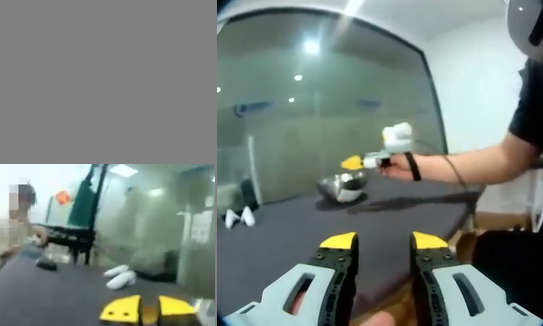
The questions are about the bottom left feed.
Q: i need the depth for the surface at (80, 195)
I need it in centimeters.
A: 81.5
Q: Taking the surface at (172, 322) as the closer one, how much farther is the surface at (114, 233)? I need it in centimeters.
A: 127.7
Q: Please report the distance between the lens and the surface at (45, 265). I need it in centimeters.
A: 58.5
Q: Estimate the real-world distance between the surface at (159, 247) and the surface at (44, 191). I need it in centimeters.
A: 312.3
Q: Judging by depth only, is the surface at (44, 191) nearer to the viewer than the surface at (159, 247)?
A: No.
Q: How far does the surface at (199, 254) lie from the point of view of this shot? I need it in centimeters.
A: 53.0
